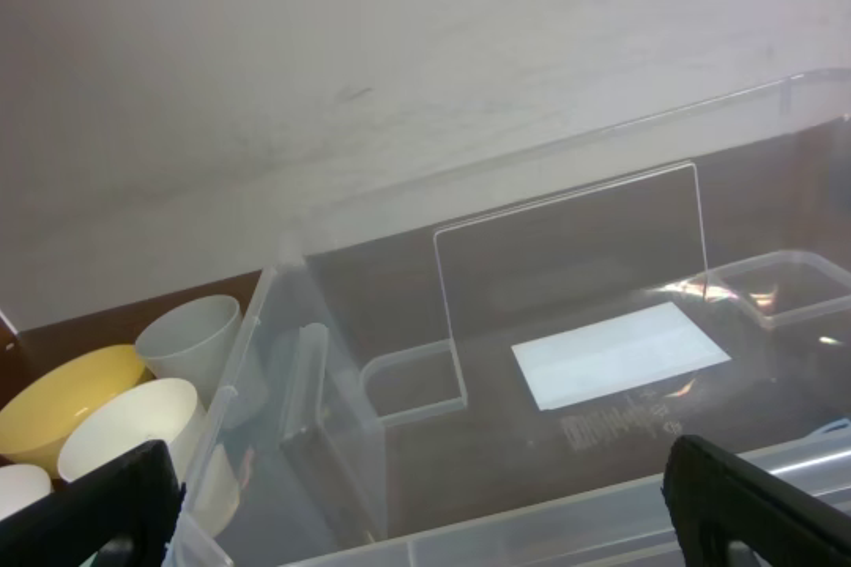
is the yellow bowl @ (32, 427) on the gripper's right side
A: No
B: Yes
-> A
How much more forward travel do the fingers need to be level with the yellow bowl @ (32, 427)?
A: 23.9 inches
B: 15.0 inches
C: 9.4 inches
D: 5.9 inches
-> C
